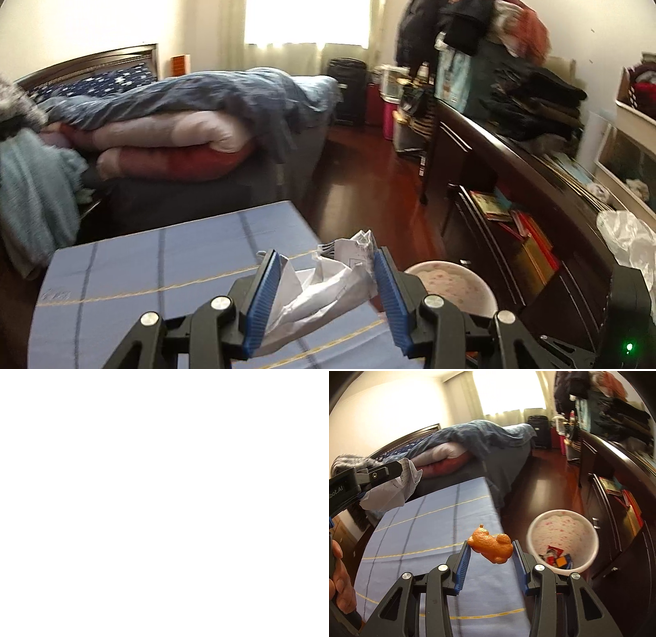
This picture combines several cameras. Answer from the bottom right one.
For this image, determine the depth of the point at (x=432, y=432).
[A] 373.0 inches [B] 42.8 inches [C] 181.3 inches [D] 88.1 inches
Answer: [D] 88.1 inches
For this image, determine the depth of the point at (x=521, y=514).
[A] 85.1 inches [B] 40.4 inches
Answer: [B] 40.4 inches
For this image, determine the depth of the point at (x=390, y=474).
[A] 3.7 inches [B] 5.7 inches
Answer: [A] 3.7 inches
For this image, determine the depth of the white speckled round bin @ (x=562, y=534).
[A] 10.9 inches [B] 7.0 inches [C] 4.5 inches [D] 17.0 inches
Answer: [D] 17.0 inches
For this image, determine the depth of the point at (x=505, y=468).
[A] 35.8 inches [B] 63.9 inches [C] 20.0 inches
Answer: [A] 35.8 inches
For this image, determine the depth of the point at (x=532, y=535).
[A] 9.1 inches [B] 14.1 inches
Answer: [B] 14.1 inches
